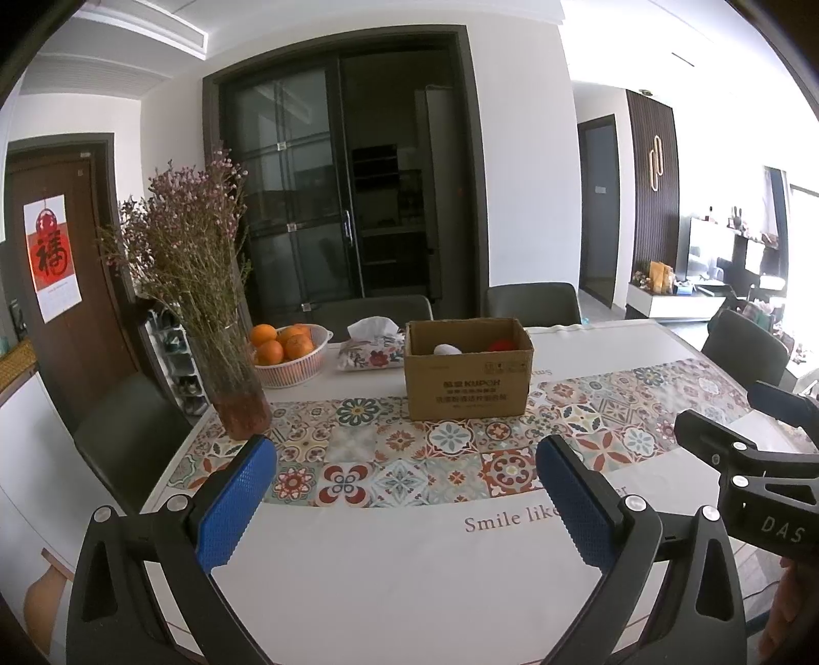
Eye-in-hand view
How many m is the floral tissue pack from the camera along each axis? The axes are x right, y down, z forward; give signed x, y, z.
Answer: (-0.085, -0.002, 0.798)
